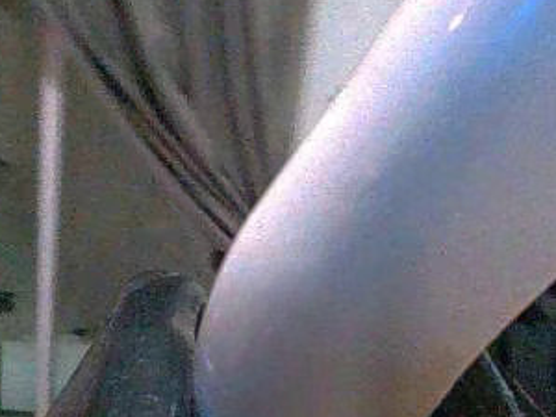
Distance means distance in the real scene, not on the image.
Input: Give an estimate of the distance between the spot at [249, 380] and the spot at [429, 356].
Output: 0.6 in.
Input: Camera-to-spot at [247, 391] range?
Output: 2.5 in.
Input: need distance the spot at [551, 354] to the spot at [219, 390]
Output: 35.4 in.
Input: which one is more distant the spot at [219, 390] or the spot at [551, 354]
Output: The spot at [551, 354].
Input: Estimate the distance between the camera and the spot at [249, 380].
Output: 2.5 in.
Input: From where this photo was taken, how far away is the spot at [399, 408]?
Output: 2.5 in.
